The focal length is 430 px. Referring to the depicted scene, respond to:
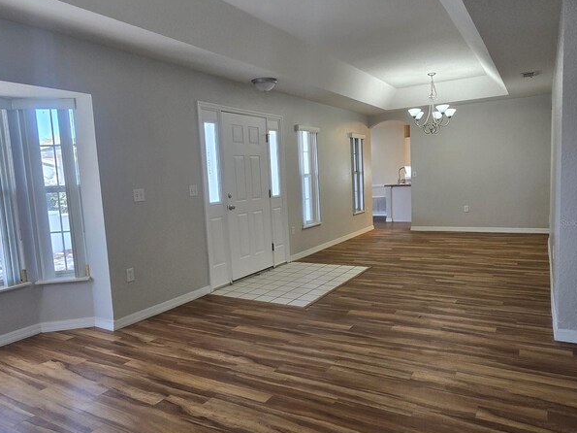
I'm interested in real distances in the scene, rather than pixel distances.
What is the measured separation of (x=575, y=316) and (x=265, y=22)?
3.43 meters

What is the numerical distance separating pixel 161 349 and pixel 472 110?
21.8 ft

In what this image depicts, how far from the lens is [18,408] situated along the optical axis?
2.33 meters

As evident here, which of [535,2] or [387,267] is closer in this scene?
[535,2]

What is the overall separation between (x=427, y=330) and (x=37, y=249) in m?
3.17

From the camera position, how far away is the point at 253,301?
413 cm

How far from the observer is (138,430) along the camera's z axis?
6.78 feet

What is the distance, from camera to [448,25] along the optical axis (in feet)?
13.7

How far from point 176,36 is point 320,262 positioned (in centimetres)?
346

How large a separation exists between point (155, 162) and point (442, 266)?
351cm

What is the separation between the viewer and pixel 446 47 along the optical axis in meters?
4.94

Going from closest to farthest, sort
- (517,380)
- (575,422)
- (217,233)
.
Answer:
1. (575,422)
2. (517,380)
3. (217,233)

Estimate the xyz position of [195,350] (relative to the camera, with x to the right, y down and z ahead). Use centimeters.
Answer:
(-66, 96, 301)

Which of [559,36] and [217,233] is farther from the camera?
[217,233]

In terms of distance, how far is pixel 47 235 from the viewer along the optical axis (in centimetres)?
351

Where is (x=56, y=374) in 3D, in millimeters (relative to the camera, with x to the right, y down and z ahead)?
(-1495, 1017, 2725)

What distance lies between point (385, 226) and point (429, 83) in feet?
10.1

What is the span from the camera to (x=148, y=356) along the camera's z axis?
294 cm

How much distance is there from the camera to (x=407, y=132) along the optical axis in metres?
10.7

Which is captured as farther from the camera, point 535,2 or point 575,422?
point 535,2

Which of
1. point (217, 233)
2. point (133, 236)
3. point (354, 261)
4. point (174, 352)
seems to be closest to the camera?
point (174, 352)

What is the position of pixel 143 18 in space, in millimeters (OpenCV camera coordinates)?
(-1009, -1368, 2967)

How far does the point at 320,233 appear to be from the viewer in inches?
262
